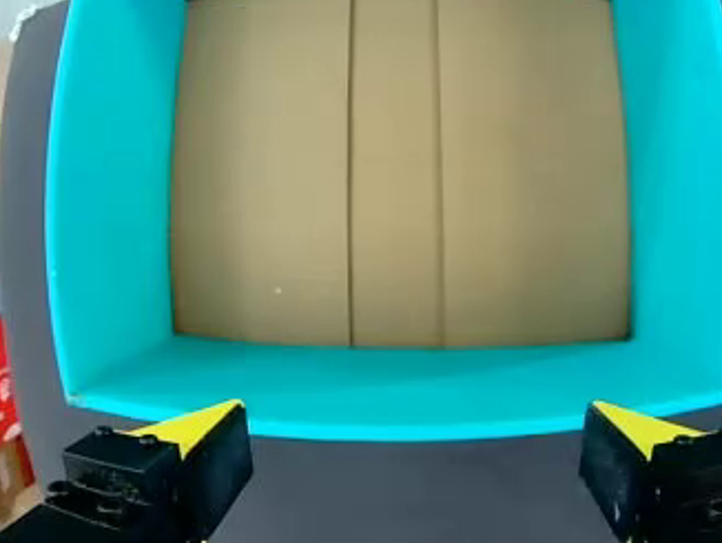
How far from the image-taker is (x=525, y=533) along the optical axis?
346 millimetres

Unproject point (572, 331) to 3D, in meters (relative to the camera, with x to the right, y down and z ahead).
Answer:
(0.154, 0.047, 0.319)

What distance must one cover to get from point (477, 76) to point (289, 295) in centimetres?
21.1

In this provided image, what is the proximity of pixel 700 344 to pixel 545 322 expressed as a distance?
0.397 feet

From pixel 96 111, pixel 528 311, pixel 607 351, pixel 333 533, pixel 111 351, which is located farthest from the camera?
pixel 333 533

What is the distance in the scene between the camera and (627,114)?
0.30 metres

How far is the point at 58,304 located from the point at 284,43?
24.4cm

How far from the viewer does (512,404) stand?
0.22 metres

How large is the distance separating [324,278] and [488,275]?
0.384 ft

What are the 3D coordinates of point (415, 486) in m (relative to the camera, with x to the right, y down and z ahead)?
(0.040, 0.176, 0.352)

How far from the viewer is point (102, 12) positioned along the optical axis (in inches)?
9.16

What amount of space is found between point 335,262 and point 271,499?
0.22m

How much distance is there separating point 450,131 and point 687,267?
187 mm

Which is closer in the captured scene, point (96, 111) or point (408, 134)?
point (96, 111)

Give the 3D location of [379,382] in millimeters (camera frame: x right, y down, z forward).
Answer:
(10, 65, 268)

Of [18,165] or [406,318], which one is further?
[18,165]

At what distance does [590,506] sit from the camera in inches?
13.32

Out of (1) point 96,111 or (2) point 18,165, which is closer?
(1) point 96,111

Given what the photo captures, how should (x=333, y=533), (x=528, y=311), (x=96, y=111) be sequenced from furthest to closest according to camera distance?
(x=333, y=533) → (x=528, y=311) → (x=96, y=111)

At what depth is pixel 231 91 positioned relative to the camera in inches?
13.14

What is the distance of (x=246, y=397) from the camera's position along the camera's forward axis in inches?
9.47

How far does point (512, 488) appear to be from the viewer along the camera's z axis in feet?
1.13

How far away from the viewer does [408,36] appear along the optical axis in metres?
0.32
